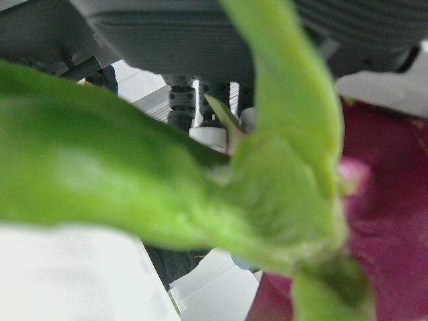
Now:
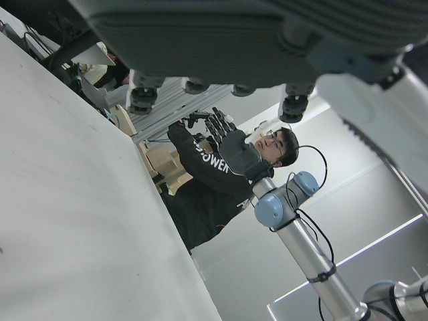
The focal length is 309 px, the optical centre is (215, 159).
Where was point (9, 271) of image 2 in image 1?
out of view
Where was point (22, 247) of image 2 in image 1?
out of view
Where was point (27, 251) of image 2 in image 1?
out of view
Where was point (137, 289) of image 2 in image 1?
out of view
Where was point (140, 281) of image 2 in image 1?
out of view
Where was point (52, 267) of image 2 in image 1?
out of view
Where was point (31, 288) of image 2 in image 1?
out of view
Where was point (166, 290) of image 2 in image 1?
out of view
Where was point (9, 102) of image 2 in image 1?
out of view
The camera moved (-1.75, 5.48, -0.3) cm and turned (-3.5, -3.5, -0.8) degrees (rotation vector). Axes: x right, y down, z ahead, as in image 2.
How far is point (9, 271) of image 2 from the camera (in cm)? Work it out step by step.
Match in image 1: out of view, so can't triangulate
Estimated depth ~ 36.4 cm
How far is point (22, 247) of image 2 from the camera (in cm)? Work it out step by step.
Match in image 1: out of view, so can't triangulate
Estimated depth ~ 40.6 cm
